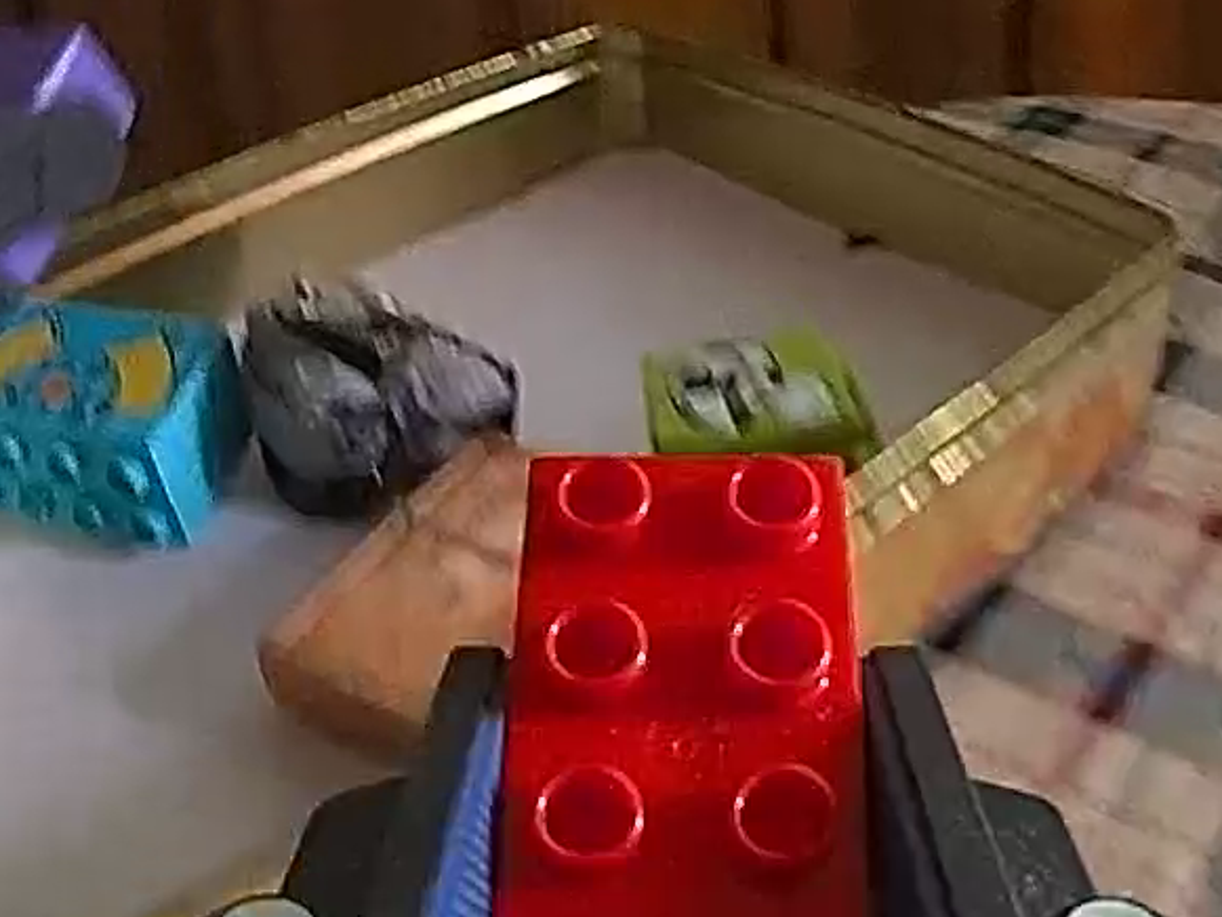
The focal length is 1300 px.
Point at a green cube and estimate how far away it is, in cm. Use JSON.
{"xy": [758, 394], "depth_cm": 24.6}
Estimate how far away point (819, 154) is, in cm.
35.8
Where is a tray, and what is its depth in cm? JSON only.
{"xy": [1084, 221], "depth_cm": 29.6}
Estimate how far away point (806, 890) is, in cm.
9.5
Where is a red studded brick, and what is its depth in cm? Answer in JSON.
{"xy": [688, 779], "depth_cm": 10.1}
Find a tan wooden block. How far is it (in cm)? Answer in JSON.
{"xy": [400, 610], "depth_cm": 22.2}
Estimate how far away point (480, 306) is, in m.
0.338
